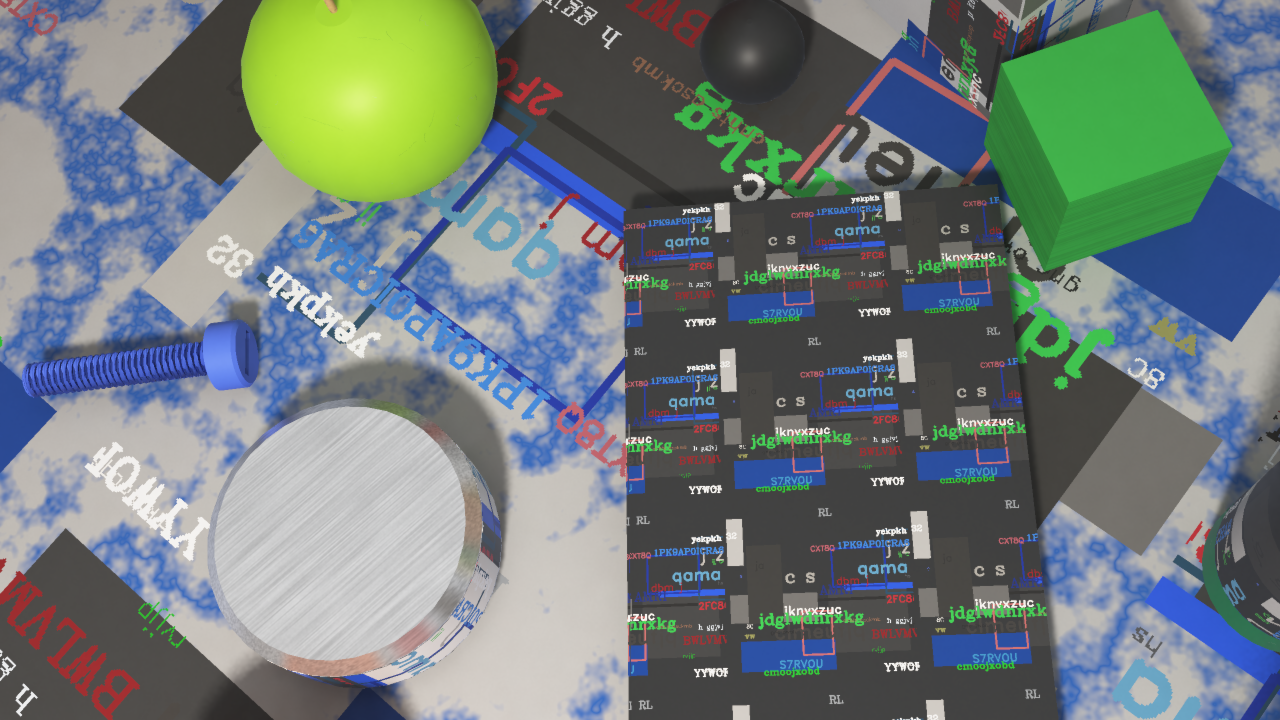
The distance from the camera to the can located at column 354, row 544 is 414 millimetres.
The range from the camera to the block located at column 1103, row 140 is 413 millimetres.
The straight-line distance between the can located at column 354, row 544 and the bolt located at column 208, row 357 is 89 millimetres.
